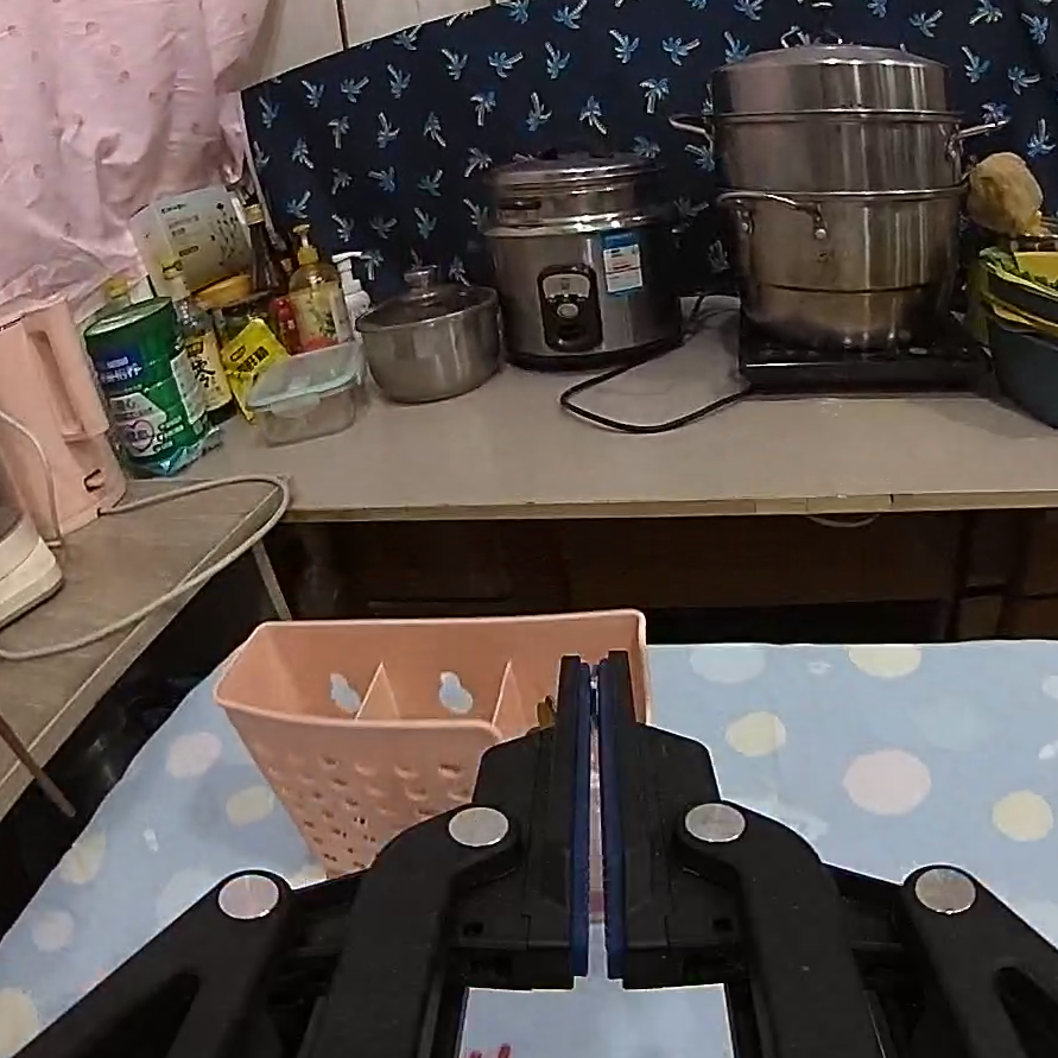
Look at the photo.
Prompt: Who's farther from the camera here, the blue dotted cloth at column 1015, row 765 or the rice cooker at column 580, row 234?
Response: The farther one is the rice cooker.

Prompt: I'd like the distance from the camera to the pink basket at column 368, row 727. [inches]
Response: Roughly 10.5 inches.

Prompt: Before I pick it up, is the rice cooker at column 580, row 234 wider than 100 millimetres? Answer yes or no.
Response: Yes.

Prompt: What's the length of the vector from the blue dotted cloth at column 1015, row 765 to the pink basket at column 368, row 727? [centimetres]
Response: approx 34.5 centimetres

